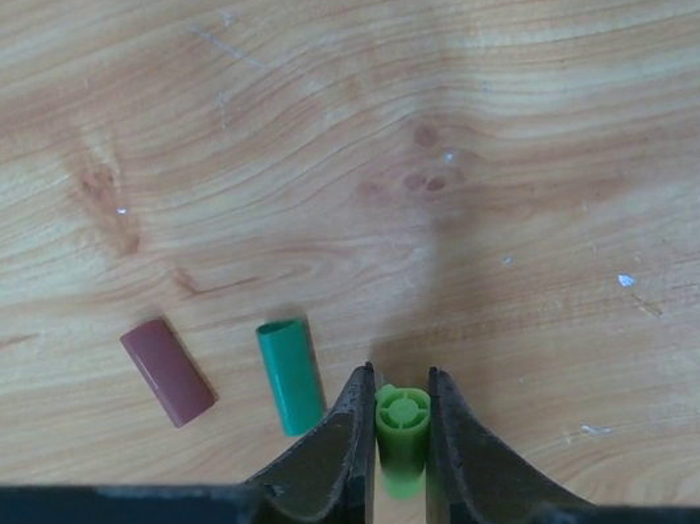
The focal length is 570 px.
How distant is the purple cap from the gripper fingertips? (in m) Roughly is fine. Reply in plain English. roughly 0.07 m
